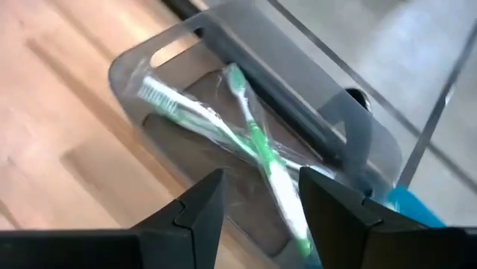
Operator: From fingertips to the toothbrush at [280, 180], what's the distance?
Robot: 72 millimetres
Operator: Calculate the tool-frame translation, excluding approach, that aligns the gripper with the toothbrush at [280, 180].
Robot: right by 17 millimetres; down by 39 millimetres
